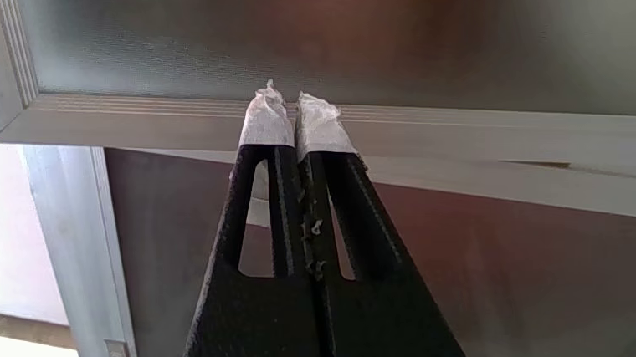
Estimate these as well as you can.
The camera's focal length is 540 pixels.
Please identify which of point 625,6 and point 143,202 is nearest the camera. Reply in plain English.
Answer: Point 625,6, by the look of it.
Could you tell me how far apart point 38,275 and point 600,103 really are in cm? Round it. Reply in plain English.
Answer: That's roughly 86 cm.
Please report how much more distance separates the camera from point 38,275 than from point 541,185. I need it in cm. Round it. Reply in plain English.
Answer: Point 38,275 is 51 cm farther back.
